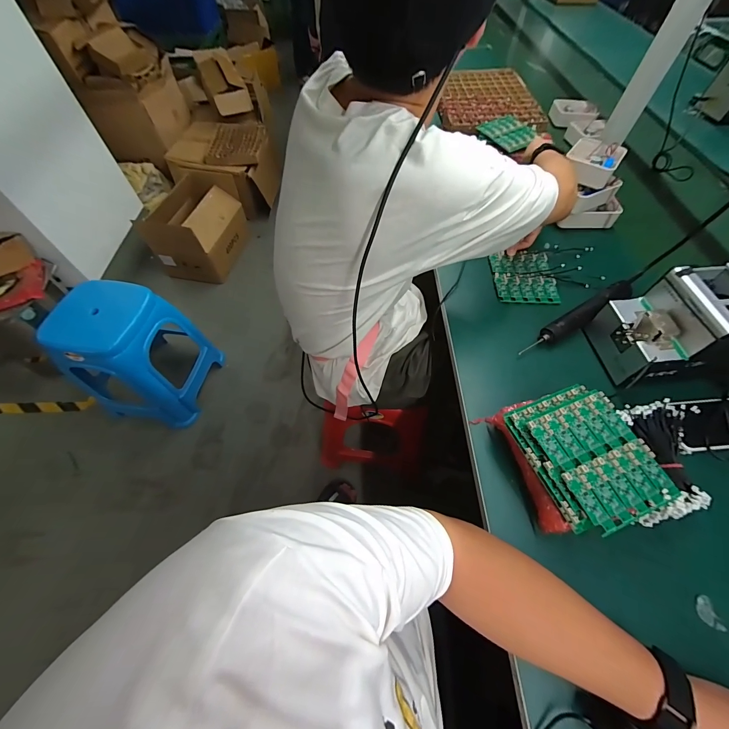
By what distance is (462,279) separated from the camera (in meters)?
0.657

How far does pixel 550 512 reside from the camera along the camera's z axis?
1.308 ft

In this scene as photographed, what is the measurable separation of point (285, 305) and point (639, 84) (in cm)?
85.0

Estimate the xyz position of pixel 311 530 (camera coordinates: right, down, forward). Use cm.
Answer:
(-3.6, 11.3, 21.6)

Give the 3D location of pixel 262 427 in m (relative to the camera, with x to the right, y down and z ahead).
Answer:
(-0.406, 0.251, 1.271)

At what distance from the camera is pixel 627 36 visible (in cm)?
172.3

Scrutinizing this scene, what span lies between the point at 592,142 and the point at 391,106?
58.3cm

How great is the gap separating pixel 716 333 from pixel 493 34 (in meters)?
1.797

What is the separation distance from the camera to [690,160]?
0.967 m

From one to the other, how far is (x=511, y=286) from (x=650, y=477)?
39.8cm

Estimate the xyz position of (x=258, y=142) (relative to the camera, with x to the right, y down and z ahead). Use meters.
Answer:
(-0.631, -1.325, 1.899)

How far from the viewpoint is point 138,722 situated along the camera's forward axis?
0.396 ft

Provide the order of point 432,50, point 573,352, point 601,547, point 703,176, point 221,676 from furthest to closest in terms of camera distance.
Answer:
point 703,176 → point 573,352 → point 601,547 → point 432,50 → point 221,676

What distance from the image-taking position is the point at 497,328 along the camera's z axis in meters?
0.611

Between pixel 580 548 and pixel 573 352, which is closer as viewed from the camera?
pixel 580 548

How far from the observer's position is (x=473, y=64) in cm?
144.8

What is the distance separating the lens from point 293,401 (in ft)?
4.388

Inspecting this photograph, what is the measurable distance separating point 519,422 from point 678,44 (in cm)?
78.0

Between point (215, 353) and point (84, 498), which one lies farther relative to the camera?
point (215, 353)

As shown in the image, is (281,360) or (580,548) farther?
(281,360)

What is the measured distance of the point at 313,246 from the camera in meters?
0.473

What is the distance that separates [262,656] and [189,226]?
172.8 cm

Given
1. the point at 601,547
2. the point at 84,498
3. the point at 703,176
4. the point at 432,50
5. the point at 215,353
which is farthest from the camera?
the point at 215,353
